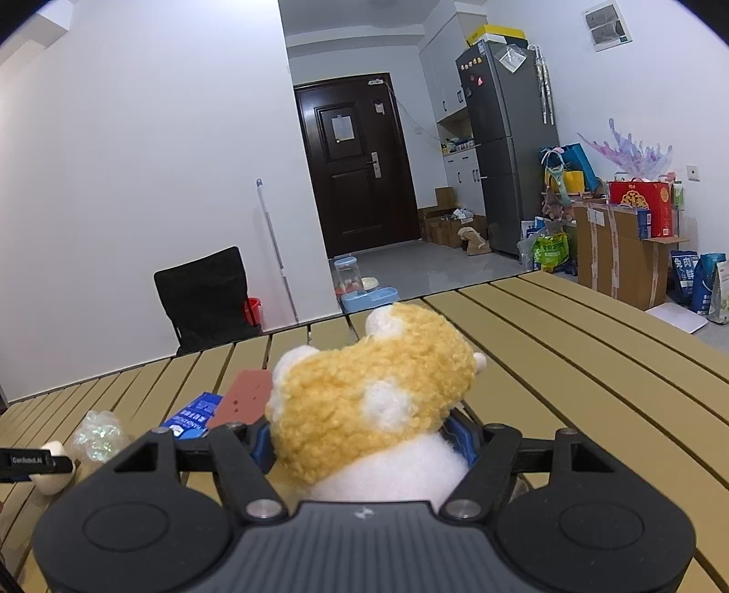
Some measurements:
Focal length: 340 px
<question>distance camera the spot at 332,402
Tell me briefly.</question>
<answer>I'd say 0.10 m.</answer>
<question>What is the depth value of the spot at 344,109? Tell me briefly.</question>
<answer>Looks like 3.36 m.</answer>
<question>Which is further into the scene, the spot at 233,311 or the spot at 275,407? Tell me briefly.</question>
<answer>The spot at 233,311 is more distant.</answer>
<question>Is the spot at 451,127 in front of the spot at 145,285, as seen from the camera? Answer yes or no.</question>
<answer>no</answer>
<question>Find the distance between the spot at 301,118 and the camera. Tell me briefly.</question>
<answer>Close to 3.33 m.</answer>
